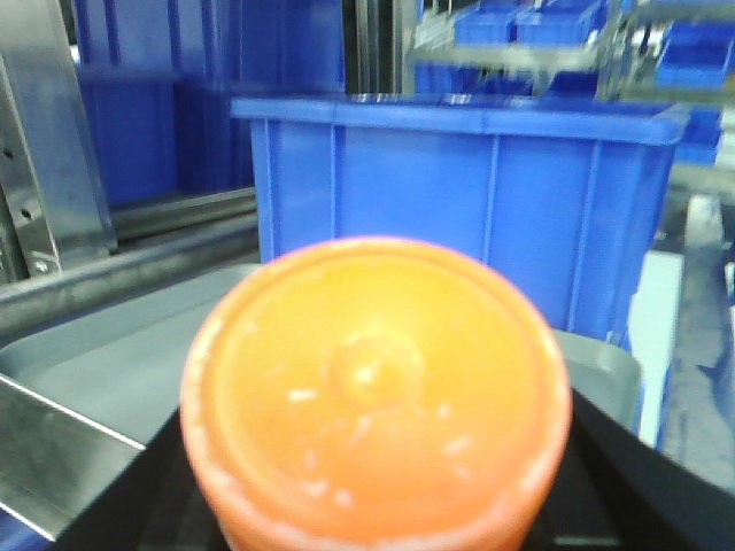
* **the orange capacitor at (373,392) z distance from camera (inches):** 3.2
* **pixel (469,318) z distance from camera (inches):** 3.5
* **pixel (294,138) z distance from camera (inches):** 19.1
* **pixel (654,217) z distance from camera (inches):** 15.4
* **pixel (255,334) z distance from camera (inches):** 3.4
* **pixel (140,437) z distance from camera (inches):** 12.1
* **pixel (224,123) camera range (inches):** 32.9
